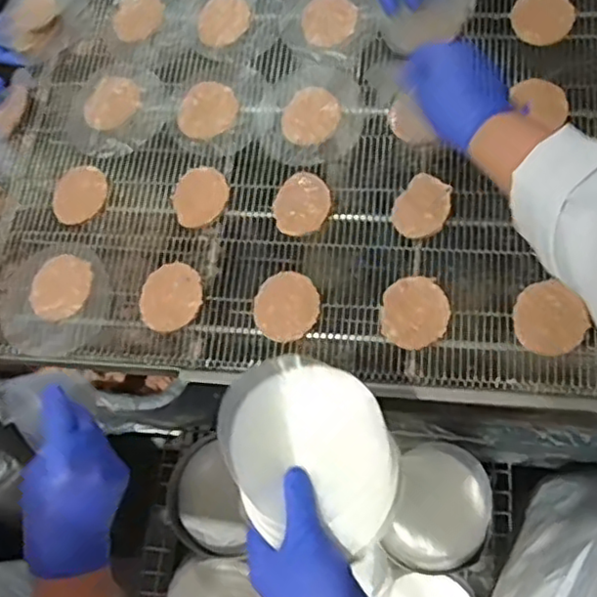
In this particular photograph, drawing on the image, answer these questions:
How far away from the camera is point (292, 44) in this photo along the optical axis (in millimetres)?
754

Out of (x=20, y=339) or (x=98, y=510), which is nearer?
(x=98, y=510)

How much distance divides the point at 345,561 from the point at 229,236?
0.36m

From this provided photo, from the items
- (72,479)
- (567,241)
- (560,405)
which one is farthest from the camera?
(560,405)

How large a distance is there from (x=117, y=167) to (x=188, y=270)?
0.16m

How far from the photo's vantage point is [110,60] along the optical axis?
795 mm

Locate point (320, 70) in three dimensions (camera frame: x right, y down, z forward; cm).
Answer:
(2.6, -26.0, 72.8)

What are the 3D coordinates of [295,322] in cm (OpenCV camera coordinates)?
(-0.2, 2.4, 65.0)

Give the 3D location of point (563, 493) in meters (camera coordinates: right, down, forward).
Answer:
(0.305, 0.224, 0.734)

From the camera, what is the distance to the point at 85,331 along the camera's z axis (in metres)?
0.69

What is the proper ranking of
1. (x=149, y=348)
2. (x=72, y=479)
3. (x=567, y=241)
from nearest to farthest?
1. (x=567, y=241)
2. (x=72, y=479)
3. (x=149, y=348)

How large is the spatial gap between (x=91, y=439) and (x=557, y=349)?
0.41m

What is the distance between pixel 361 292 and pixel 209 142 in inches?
9.91

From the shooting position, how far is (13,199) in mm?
778

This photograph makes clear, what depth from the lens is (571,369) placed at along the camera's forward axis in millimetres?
581

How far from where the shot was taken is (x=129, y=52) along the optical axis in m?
0.79

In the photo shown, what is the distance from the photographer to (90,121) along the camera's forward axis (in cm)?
77.5

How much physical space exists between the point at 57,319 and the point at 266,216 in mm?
244

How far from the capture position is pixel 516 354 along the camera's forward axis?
1.975 feet

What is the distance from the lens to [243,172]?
0.72 m

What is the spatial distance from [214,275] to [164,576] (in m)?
0.41

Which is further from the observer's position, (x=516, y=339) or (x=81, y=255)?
(x=81, y=255)

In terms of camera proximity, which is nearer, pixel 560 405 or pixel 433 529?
pixel 560 405
